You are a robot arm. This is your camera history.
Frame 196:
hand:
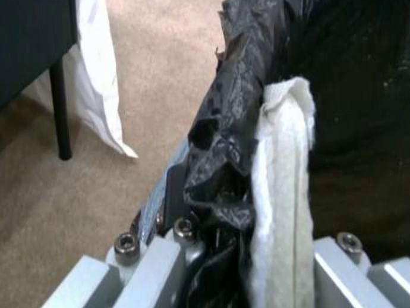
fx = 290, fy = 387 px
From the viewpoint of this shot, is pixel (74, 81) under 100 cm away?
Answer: Yes.
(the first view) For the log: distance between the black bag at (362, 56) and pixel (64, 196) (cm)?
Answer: 52.5 cm.
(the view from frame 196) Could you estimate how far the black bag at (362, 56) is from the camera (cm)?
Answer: 17.0 cm.
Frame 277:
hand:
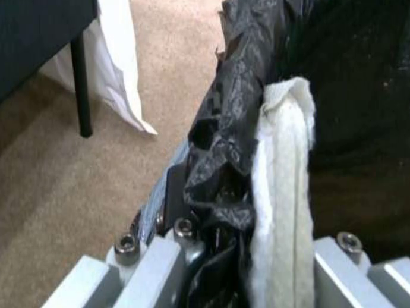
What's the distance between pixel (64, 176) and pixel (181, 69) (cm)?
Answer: 40.5 cm.
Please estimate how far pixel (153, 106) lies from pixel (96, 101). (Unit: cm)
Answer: 13.5 cm.
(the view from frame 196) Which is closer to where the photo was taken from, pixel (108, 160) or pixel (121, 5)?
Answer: Pixel (108, 160).
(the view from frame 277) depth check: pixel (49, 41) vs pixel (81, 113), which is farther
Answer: Pixel (81, 113).
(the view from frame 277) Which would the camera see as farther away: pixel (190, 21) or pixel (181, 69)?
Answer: Pixel (190, 21).
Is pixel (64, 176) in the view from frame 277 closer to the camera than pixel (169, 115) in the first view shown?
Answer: Yes.
